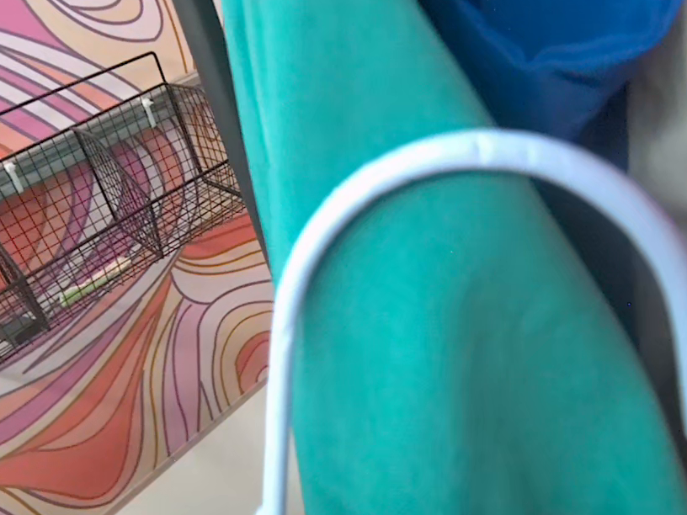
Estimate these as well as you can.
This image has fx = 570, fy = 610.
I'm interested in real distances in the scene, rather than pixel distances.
line length point 33,83 to point 367,284 = 60.0 cm
line length point 150,355 to point 255,302 = 16.4 cm
line length point 281,366 to point 32,82 = 59.3 cm
point 281,366 z-depth = 10.1 cm
range to point 255,302 = 82.7 cm
camera range to point 32,82 = 57.2 cm
